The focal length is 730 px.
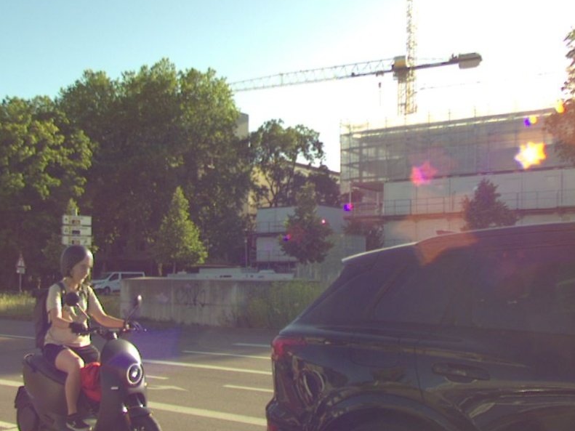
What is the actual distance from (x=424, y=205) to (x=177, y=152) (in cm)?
3402

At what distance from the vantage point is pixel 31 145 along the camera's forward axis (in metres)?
60.9

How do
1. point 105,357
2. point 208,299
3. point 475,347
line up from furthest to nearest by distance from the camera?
1. point 208,299
2. point 105,357
3. point 475,347

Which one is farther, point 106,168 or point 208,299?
point 106,168

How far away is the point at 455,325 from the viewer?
3.37 m

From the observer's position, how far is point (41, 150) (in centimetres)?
7054

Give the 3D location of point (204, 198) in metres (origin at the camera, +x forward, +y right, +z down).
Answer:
(79.46, -9.38, -1.81)

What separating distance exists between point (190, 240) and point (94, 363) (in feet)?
114

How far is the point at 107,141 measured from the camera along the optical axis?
78.0 meters

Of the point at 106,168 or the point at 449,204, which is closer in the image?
the point at 449,204

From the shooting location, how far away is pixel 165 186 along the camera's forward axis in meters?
74.7

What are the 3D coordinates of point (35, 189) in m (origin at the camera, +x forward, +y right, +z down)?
(59.39, -21.27, -2.17)

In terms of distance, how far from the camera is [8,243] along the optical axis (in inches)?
2319

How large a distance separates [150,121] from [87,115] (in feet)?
24.1

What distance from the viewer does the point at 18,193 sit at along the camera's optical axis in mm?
60570

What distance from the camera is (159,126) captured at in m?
78.7

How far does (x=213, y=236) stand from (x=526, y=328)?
75073mm

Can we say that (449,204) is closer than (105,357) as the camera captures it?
No

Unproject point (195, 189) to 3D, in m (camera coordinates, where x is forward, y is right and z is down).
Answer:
(78.94, -10.30, -2.76)

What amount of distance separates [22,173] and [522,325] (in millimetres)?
64703

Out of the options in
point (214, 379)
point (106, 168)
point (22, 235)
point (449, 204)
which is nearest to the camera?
point (214, 379)

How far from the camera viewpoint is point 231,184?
79876 millimetres

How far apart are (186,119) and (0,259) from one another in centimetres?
2603
